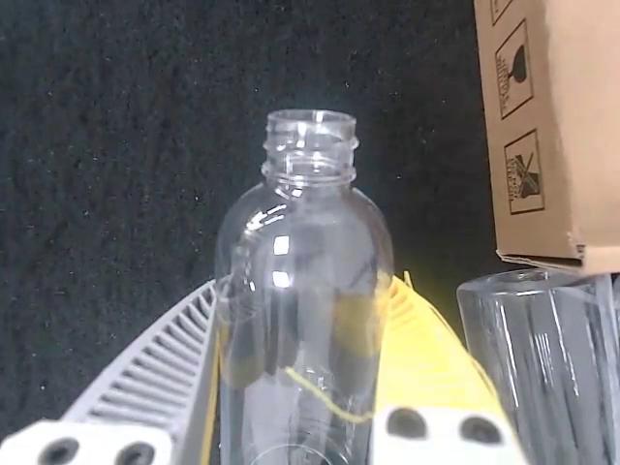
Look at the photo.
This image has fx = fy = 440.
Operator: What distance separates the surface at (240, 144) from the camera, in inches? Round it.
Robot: 7 in
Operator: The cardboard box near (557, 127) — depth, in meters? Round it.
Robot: 0.11 m
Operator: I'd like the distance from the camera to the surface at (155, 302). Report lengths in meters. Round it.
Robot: 0.17 m
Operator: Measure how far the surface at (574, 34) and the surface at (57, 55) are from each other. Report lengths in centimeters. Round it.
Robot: 18 cm
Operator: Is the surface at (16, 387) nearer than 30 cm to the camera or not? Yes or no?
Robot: yes
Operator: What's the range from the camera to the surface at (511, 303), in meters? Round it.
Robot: 0.16 m
